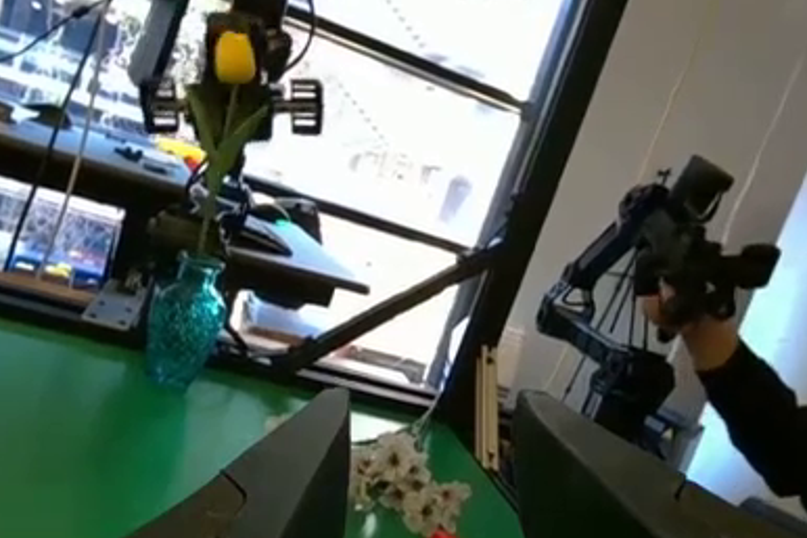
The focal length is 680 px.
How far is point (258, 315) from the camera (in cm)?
103.7
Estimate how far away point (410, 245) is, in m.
3.640
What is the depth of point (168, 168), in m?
1.223
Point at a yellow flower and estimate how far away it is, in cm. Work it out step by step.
Pixel: (237, 59)
Edge pixels: (235, 32), (235, 84)
Span in the image = 84 - 32 = 52 px
True span: about 4.7 cm
Distance from the camera = focal length * true span / span in the image = 680 * 4.7 / 52 = 61.5 cm
